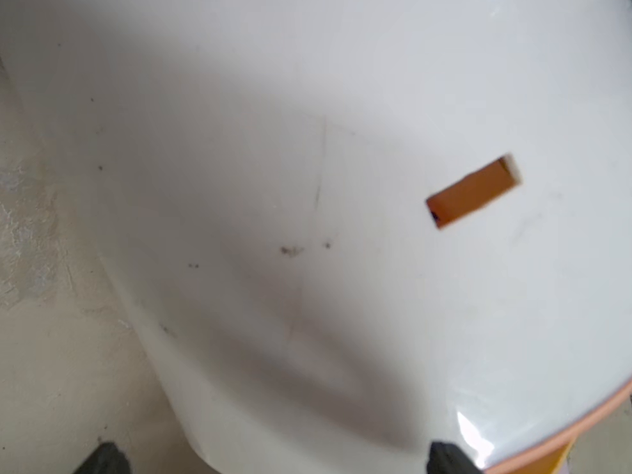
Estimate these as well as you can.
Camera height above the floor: 29.5cm
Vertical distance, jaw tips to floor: 20.8cm
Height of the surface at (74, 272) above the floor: 0.0cm
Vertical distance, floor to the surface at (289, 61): 22.0cm
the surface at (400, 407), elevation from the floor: 21.7cm
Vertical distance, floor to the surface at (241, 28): 21.6cm
